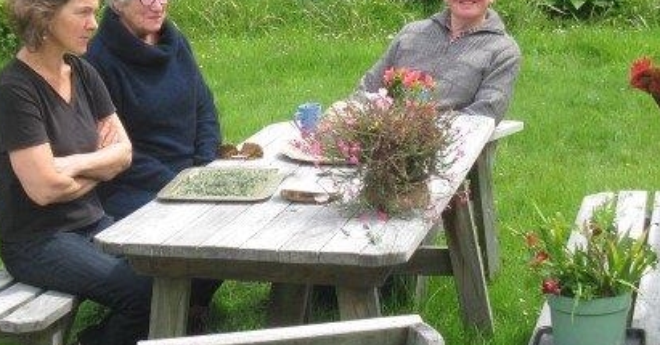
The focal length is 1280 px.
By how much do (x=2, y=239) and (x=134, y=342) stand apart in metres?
0.60

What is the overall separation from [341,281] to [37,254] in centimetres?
115

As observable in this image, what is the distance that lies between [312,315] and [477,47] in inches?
58.5

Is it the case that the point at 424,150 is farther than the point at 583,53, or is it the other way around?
the point at 583,53

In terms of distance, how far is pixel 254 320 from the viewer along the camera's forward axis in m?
5.65

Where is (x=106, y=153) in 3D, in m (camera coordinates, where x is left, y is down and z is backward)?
(0.81, -0.07, -4.66)

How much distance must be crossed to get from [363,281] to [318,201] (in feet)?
1.52

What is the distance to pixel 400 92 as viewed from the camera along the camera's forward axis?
167 inches

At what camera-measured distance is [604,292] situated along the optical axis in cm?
368

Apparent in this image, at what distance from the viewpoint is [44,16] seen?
14.7 ft

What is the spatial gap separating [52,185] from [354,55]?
6.36 metres

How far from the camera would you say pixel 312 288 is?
5.75 metres

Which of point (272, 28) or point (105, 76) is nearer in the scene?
point (105, 76)

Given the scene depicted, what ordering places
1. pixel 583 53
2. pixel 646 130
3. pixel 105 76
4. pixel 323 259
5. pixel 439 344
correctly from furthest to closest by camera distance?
pixel 583 53, pixel 646 130, pixel 105 76, pixel 323 259, pixel 439 344

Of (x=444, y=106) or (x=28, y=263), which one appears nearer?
(x=28, y=263)

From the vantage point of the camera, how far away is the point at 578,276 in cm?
369

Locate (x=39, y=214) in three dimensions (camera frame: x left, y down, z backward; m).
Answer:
(1.01, 0.14, -4.50)

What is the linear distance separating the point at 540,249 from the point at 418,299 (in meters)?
2.01

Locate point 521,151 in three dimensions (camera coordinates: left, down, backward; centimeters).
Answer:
(-122, -13, -817)

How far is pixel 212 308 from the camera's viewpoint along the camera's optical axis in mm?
5768

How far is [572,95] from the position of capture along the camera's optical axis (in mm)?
9405

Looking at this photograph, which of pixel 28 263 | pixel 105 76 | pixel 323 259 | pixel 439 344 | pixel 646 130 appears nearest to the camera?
pixel 439 344

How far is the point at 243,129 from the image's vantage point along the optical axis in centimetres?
860
